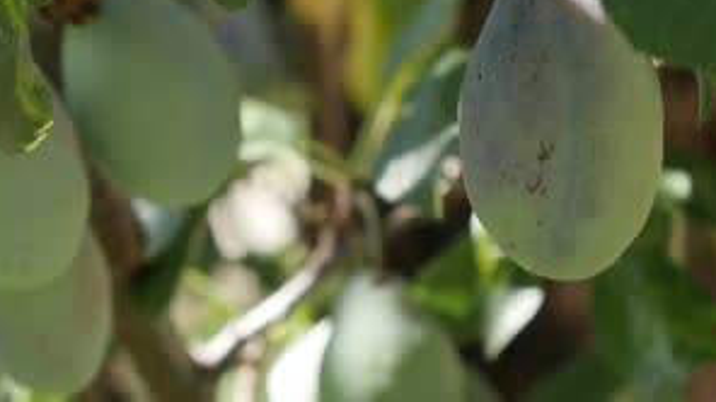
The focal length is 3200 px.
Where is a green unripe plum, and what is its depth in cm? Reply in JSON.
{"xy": [559, 129], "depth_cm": 44.7}
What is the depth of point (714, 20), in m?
0.415
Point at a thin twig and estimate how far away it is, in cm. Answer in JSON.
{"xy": [272, 306], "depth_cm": 68.9}
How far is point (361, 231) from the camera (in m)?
0.704
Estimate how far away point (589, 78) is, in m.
0.449
